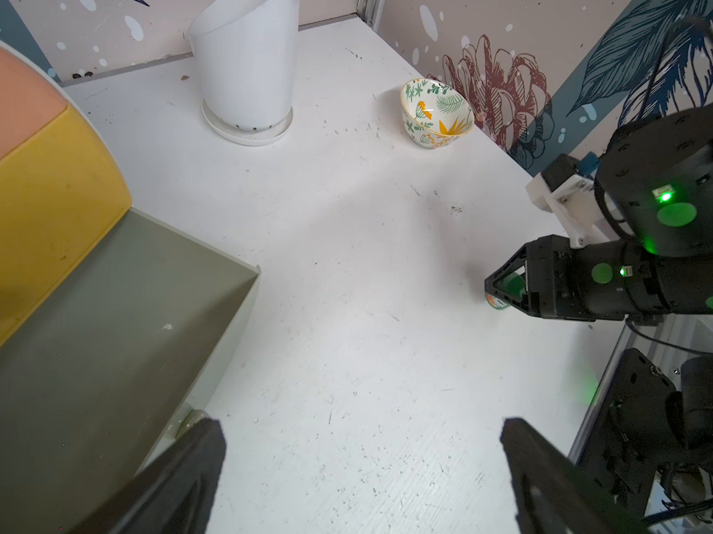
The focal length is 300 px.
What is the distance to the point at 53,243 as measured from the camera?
0.618ft

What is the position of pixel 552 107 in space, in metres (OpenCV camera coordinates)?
(0.347, -0.264, 0.514)

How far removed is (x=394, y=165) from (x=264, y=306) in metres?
0.277

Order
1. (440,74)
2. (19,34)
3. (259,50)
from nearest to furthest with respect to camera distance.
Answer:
(259,50)
(19,34)
(440,74)

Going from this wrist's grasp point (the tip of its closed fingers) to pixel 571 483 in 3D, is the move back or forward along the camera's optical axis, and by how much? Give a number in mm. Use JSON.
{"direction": "back", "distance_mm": 30}

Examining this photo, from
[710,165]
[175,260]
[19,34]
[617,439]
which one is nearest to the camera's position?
[710,165]

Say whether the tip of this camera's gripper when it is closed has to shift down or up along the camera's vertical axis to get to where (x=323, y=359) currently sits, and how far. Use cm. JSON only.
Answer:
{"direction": "down", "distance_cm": 4.1}

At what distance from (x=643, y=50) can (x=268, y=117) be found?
524 mm

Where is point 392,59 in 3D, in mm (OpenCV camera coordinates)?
(71, -382, 580)

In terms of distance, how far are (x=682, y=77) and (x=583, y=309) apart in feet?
1.290

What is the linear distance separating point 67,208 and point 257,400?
19.8 cm

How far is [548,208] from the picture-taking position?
0.970 ft

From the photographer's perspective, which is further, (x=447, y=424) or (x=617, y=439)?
(x=617, y=439)

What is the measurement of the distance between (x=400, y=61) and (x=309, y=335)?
0.541 meters

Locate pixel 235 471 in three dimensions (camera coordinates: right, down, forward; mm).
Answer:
(-101, 162, 260)

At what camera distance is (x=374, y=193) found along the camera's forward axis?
1.395 ft

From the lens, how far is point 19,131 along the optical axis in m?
0.150

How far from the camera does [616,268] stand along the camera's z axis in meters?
0.222

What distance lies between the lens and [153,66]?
43.3 cm

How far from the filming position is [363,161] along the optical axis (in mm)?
446

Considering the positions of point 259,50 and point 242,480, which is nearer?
point 242,480

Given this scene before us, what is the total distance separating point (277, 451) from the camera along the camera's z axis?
0.893ft

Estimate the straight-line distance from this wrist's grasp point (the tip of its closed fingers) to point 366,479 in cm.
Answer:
22.6

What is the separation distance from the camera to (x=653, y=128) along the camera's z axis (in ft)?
0.562

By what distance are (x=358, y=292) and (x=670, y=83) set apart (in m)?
0.511

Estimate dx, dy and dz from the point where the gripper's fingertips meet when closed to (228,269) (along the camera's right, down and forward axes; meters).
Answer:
(-0.105, -0.047, 0.148)

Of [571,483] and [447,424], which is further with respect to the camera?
[447,424]
